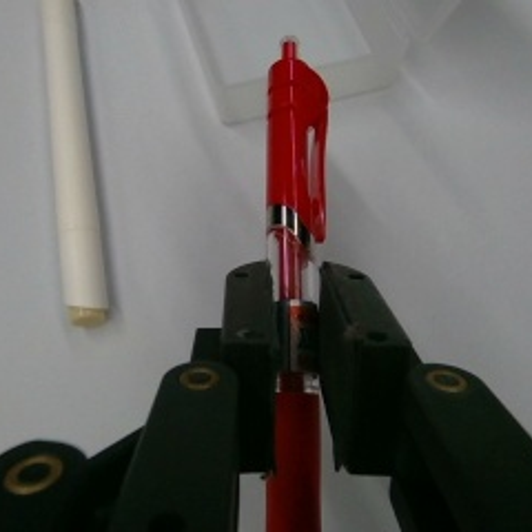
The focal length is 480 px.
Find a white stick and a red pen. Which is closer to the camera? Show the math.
White stick: at (74, 182), depth ≈ 16.0 cm
Red pen: at (295, 85), depth ≈ 10.4 cm
Comparison: 10.4 < 16.0
Answer: red pen
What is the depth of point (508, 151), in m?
0.175
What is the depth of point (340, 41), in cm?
19.4
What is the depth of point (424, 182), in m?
0.169
